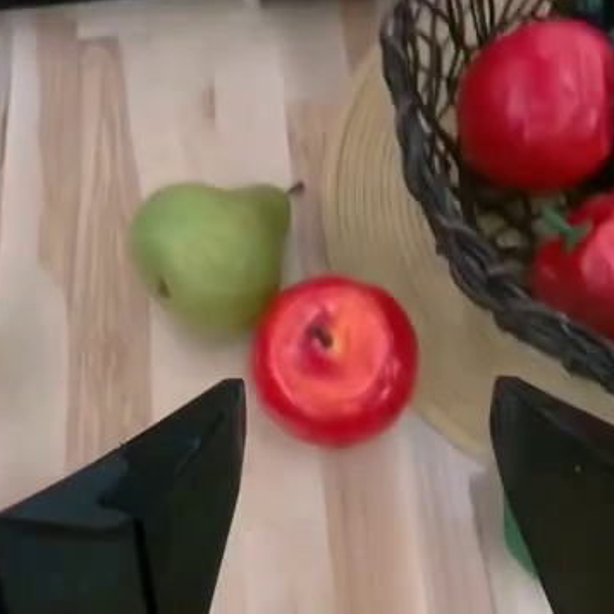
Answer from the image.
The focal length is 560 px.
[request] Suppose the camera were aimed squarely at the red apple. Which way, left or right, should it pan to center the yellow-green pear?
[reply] Left.
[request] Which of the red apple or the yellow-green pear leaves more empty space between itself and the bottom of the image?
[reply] The yellow-green pear.
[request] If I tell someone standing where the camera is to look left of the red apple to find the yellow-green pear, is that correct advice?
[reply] Yes.
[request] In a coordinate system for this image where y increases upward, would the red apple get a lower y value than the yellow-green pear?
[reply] Yes.
